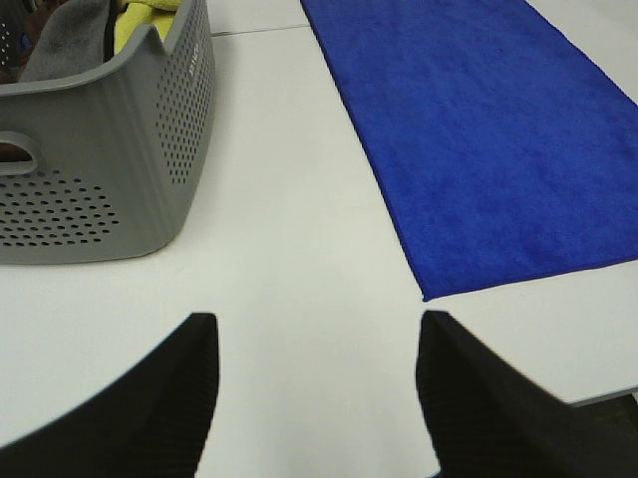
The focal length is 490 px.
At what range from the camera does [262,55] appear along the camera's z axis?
0.659m

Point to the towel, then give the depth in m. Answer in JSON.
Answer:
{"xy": [488, 130], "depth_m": 0.551}

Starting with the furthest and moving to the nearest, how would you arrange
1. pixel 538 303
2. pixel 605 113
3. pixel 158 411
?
pixel 605 113 > pixel 538 303 > pixel 158 411

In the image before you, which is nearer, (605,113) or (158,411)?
(158,411)

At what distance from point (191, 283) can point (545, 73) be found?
0.501 metres

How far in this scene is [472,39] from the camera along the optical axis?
0.676 m

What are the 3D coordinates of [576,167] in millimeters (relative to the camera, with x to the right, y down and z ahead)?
(268, -51, 513)

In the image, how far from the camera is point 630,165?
514 mm

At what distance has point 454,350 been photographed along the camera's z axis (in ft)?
0.316

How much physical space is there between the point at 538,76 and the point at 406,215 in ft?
0.970

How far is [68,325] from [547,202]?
445mm

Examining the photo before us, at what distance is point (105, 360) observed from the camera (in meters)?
0.382

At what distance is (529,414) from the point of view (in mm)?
75

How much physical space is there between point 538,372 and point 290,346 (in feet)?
0.620

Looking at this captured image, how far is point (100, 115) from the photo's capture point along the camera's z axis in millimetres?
329

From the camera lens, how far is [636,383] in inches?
14.50

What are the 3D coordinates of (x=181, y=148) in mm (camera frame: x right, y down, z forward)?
(-123, -62, 447)

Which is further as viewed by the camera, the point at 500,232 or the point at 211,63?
the point at 211,63
